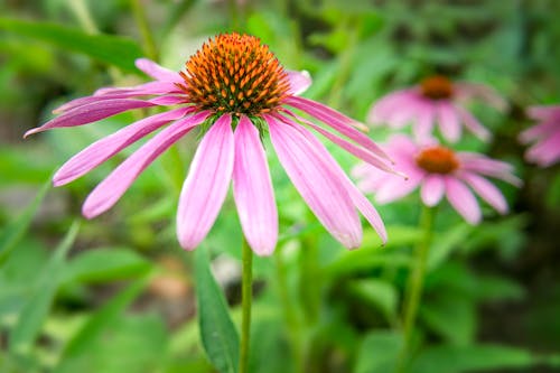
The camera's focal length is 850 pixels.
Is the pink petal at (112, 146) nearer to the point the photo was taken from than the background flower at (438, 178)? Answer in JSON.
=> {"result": true}
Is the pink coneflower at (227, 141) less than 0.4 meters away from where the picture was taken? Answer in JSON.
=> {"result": true}
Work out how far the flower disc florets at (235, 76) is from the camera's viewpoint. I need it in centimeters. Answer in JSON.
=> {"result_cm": 27.7}
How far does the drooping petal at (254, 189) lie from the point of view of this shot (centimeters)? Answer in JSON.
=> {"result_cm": 23.0}
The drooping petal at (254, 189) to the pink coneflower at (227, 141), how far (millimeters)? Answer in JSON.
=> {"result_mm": 23}
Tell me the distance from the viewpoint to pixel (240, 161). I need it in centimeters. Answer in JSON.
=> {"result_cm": 24.1}
